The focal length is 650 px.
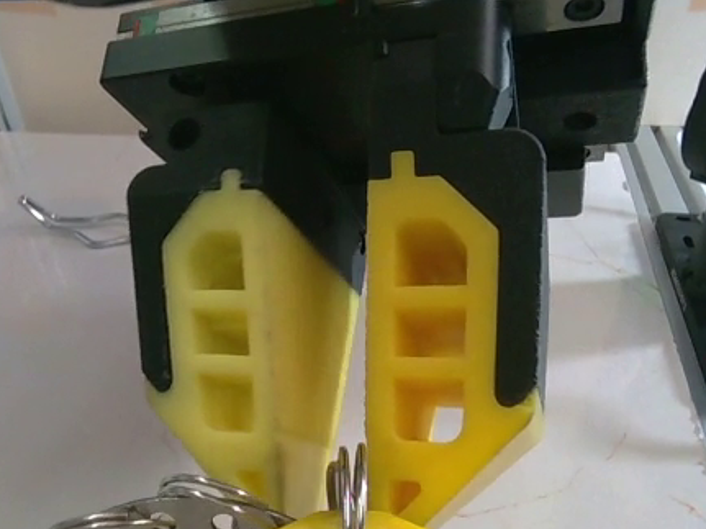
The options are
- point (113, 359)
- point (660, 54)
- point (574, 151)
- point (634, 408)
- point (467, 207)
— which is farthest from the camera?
point (660, 54)

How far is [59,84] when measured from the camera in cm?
78.7

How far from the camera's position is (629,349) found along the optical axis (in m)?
0.368

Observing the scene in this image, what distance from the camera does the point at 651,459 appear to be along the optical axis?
0.299m

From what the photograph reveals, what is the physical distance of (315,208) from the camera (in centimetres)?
13.2

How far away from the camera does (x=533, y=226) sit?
92 mm

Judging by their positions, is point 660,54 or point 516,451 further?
point 660,54

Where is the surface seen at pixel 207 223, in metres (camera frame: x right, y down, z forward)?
(-0.025, -0.007, 0.108)

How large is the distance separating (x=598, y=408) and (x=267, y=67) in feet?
0.925

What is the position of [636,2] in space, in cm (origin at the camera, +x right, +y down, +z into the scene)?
(4.5, -4.2, 10.6)

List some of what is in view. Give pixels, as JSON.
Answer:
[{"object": "keyring", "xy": [344, 492]}]

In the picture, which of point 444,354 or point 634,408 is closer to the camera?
point 444,354

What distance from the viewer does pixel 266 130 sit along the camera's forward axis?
0.112 meters

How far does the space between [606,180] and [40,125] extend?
2.230 feet

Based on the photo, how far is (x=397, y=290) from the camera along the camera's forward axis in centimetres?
9.7

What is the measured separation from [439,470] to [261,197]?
0.171 ft

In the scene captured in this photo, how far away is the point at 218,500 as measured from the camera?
100 millimetres

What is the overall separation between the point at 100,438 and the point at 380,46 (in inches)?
11.30
